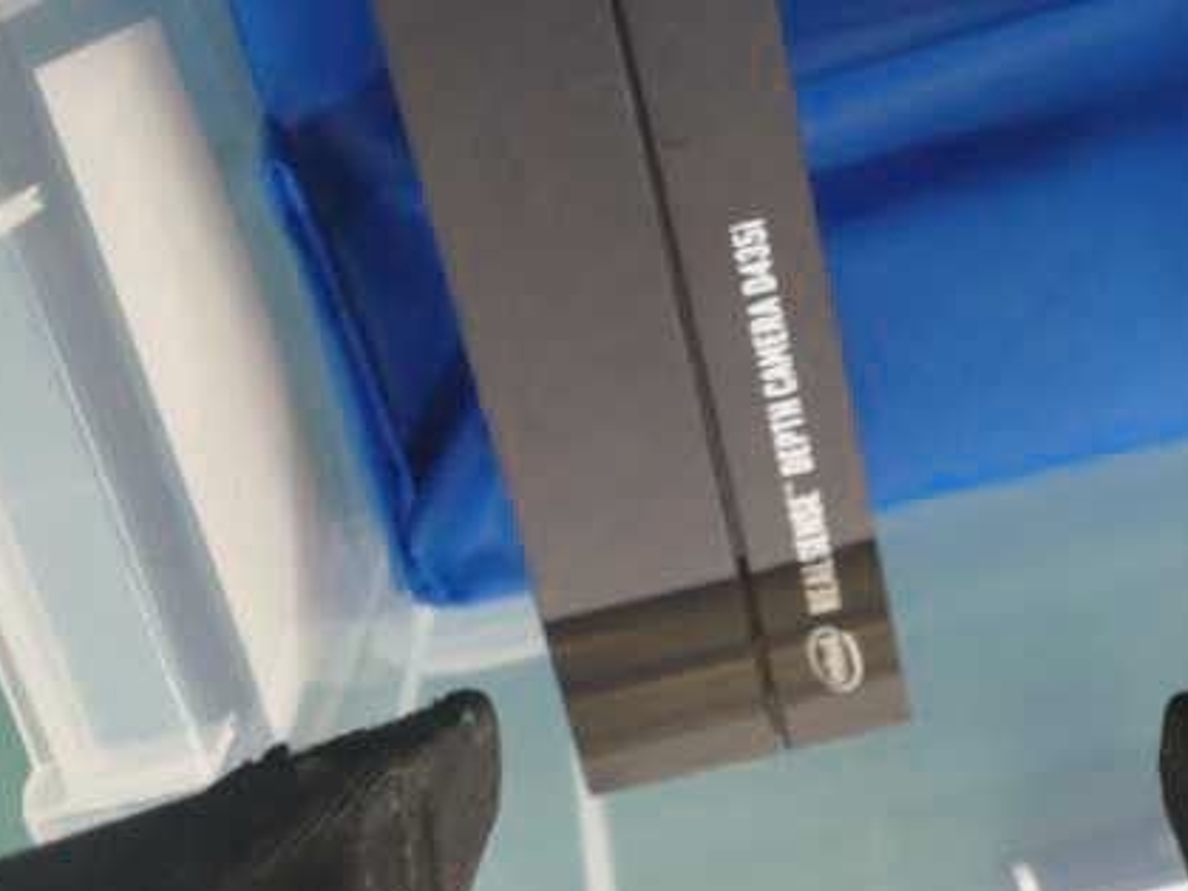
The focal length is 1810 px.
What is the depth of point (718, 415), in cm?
26.4
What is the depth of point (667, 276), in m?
0.254
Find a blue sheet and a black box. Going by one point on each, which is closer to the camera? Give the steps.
Blue sheet: pixel (1073, 200), depth ≈ 35.1 cm
Black box: pixel (605, 143), depth ≈ 24.6 cm
Comparison: 24.6 < 35.1
Closer: black box
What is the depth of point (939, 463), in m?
0.371
